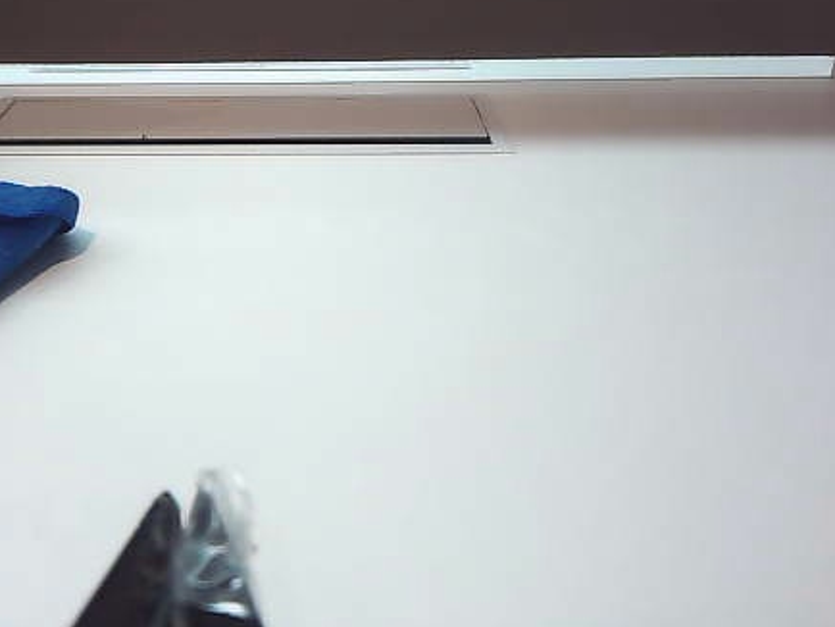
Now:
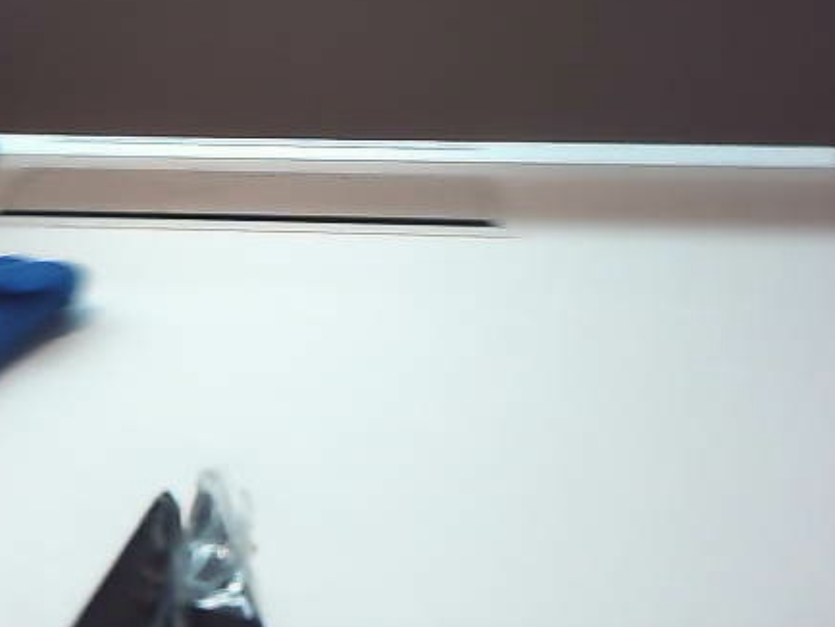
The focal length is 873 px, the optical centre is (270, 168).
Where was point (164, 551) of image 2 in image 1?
on the gripper
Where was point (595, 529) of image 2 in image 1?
[608, 424]
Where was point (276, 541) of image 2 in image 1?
[296, 448]
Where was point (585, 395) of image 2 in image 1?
[588, 299]
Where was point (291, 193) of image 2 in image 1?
[278, 116]
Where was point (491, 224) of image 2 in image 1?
[483, 141]
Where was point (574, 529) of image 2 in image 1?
[588, 425]
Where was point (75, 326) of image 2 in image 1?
[73, 251]
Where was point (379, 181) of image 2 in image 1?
[366, 102]
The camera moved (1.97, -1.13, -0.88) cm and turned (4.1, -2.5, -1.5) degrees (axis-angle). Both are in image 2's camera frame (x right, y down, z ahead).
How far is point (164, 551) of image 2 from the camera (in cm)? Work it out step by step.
In image 1: it moves with the camera, so can't triangulate
Depth by eye ≈ 8.4 cm
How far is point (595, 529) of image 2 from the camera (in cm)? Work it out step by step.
In image 1: (608, 424)
Lens distortion: small
Without the rotation = (608, 424) rotated by (-4.1, 2.5, 1.5) degrees = (654, 509)
Shift in x = 654 − 595 = 59 px
Pixels from centre = 654 − 270 = 384 px
Depth = (focal length × move right − pixels from centre × move ahead) / shift = (873 × 1.97 − 384 × (-0.88)) / 59 = (1719.81 − (-337.92)) / 59 = 2057.73 / 59 = 34.9 cm
